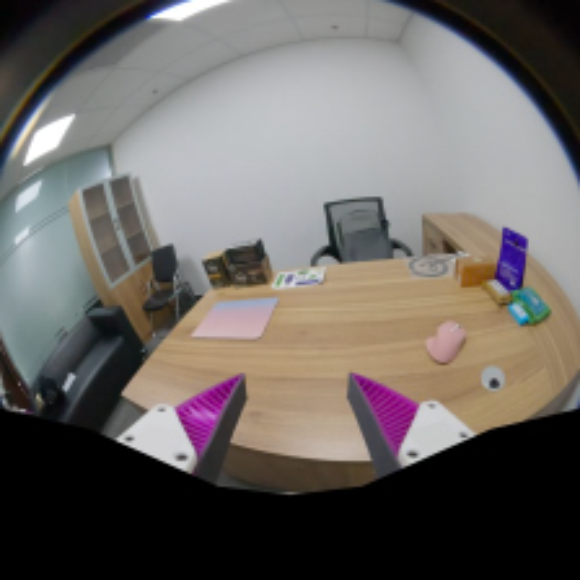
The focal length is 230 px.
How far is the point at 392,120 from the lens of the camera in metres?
1.306

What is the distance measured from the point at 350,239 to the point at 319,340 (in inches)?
38.74

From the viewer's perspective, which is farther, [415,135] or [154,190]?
[154,190]

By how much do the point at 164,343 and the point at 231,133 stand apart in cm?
188.4

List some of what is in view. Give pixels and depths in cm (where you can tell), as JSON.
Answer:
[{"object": "black mesh office chair", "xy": [358, 231]}, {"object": "flat pink rectangular mat", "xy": [234, 319], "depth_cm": 71.6}, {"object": "small pale pink computer mouse", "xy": [446, 340], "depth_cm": 37.9}, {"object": "upright purple box", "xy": [511, 255]}, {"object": "orange box", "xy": [477, 270], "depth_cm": 51.8}]

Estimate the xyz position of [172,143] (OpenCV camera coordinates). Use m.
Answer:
(-1.249, -1.540, 1.763)

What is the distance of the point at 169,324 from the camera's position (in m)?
2.269

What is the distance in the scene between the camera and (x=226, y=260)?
939 millimetres

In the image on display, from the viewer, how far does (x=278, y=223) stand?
2035 mm

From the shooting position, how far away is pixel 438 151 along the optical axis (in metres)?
1.317

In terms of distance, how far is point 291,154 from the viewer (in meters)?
1.683

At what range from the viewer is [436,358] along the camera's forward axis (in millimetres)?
378

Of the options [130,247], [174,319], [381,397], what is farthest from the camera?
[174,319]

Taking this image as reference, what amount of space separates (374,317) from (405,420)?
511 mm

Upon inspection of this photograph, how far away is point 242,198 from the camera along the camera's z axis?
1.978 meters

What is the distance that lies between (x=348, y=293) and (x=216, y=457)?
66.3cm

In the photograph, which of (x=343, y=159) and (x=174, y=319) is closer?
(x=343, y=159)

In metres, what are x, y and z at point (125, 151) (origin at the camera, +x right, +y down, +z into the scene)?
(-2.112, -1.767, 1.844)
